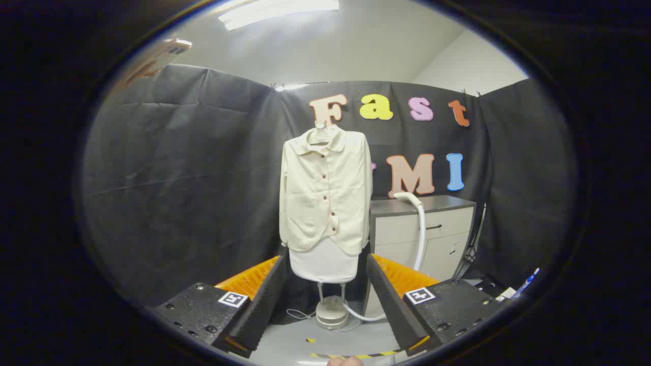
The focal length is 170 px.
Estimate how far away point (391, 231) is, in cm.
67.5
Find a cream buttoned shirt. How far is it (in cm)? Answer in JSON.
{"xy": [326, 178], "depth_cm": 73.2}
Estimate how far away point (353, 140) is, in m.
0.726
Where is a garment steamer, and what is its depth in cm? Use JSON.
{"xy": [333, 309], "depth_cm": 84.8}
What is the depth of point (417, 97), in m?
0.951
